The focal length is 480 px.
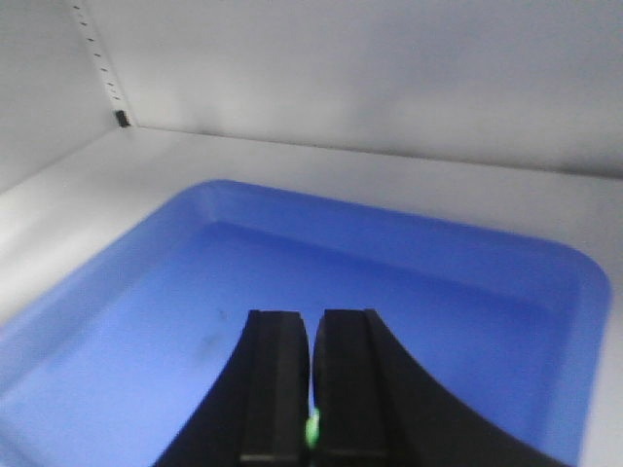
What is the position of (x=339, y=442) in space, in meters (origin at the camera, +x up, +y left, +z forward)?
(-0.036, -0.004, 0.077)

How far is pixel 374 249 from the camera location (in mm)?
340

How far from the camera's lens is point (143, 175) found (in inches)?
21.31

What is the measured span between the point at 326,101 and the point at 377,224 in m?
0.20

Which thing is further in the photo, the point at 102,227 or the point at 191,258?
the point at 102,227

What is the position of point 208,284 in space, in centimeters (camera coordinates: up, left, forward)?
(-5.0, 7.5, 35.2)

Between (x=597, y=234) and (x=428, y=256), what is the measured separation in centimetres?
11.8

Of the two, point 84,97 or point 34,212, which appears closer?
point 34,212

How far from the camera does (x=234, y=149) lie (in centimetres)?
55.6

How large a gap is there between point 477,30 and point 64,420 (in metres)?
0.39

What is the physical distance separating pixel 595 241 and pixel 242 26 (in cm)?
37.6

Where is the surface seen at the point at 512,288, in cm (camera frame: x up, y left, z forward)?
(-4.3, -12.1, 29.1)

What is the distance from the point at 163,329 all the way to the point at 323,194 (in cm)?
18.5

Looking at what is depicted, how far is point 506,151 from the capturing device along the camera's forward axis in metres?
0.42

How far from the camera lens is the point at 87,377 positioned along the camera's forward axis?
0.30m

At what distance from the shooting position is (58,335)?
0.32 meters

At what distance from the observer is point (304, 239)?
0.37m

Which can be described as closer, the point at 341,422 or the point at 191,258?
the point at 341,422

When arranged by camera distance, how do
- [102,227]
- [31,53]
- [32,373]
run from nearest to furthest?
[32,373] < [102,227] < [31,53]

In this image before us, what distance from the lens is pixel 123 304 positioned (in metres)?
0.35

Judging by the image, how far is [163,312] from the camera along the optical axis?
1.099 feet

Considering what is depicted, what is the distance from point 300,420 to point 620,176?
1.307 ft

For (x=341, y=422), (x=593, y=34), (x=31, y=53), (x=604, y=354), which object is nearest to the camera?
(x=341, y=422)
